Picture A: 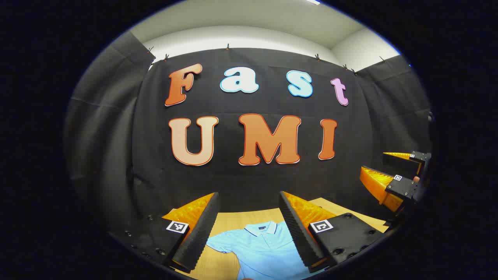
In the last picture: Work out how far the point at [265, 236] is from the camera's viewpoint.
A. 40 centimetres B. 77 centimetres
A
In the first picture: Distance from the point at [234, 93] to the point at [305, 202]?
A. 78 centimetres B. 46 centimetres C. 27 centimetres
A
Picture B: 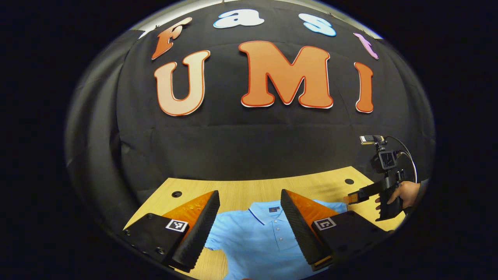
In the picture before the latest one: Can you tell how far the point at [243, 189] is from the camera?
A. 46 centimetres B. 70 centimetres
B
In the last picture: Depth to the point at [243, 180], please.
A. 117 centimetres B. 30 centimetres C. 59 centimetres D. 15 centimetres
C
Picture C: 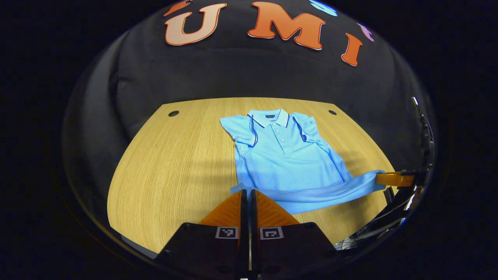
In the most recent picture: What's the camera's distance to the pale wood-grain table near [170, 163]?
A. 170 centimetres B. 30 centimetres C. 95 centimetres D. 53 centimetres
B
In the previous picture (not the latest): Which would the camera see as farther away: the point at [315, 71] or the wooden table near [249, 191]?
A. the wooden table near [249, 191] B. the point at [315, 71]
A
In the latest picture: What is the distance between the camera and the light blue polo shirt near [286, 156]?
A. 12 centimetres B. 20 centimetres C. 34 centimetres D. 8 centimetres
C
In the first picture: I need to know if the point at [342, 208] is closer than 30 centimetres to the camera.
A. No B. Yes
A
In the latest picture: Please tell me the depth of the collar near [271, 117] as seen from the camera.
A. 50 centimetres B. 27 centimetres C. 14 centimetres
A
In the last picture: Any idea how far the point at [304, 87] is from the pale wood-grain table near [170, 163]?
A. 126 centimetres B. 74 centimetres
B
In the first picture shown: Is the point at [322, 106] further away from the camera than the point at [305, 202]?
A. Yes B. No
A
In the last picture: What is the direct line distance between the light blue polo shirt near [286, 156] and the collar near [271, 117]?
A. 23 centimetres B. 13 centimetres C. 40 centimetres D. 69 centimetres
A
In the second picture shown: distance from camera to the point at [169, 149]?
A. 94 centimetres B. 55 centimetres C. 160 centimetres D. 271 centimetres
B
